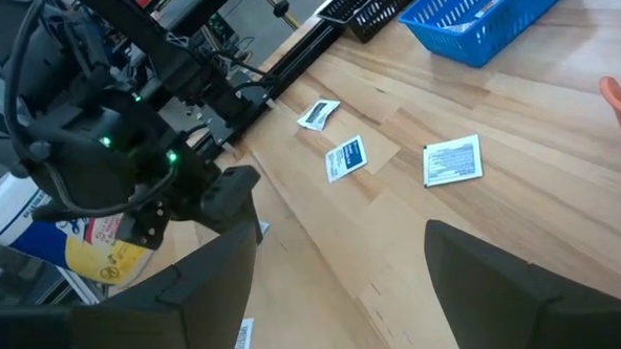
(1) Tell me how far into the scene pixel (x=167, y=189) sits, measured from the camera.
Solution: 322 mm.
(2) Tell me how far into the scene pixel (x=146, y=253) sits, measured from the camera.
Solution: 526 mm.
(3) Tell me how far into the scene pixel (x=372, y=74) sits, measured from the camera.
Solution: 468 mm.
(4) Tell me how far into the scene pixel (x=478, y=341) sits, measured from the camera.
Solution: 78 mm.
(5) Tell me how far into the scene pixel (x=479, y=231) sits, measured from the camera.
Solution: 258 mm.
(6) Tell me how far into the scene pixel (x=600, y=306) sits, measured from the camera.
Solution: 57 mm.
